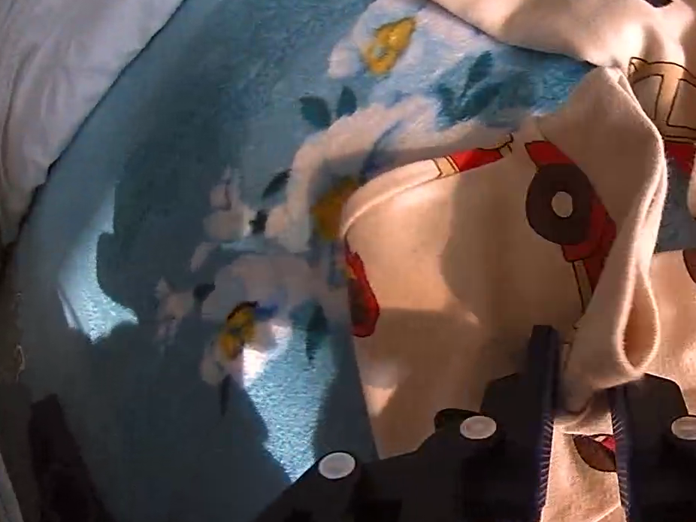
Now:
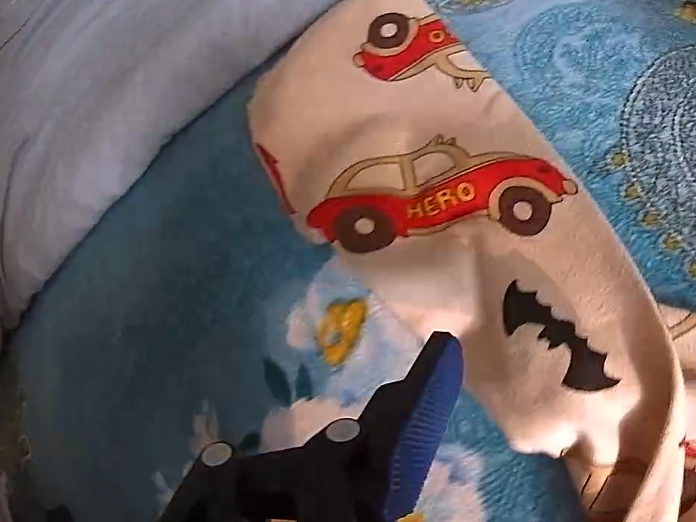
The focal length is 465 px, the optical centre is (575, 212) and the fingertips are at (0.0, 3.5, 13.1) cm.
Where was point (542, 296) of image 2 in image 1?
out of view
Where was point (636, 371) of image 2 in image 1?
[684, 0]
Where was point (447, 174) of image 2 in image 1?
out of view
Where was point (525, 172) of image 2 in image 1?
out of view
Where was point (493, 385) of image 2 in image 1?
[556, 14]
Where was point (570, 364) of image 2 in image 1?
out of view
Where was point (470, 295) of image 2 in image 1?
out of view
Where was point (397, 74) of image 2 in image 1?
out of view
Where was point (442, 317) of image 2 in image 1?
out of view
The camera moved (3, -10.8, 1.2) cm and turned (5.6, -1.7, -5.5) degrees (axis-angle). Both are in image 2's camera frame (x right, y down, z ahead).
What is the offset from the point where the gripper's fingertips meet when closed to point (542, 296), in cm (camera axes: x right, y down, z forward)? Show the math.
In image 1: out of view, so can't triangulate
Depth: about 15.4 cm
Right of the camera = (x - centre x) * depth / focal length = (542 - 575) * 15.4 / 465 = -1.1 cm
Down from the camera = (y - centre y) * depth / focal length = (296 - 212) * 15.4 / 465 = 2.8 cm
From the fingertips = (right, down, depth) - fingertips = (-1.1, 2.8, 15.4) - (0.0, 3.5, 13.1) = (-1.1, -0.7, 2.3) cm
Would closing now pinch that exact spot? no
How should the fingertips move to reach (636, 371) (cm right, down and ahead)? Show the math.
In image 1: (684, 0)
Lens distortion: too large to triangulate
Depth: about 13.9 cm
Right of the camera: about 1.9 cm
Down from the camera: about 5.0 cm
From the fingertips = (right, down, depth) - fingertips = (1.9, 5.0, 13.9) - (0.0, 3.5, 13.1) = (1.9, 1.5, 0.8) cm
Would closing now pinch that exact spot? maybe
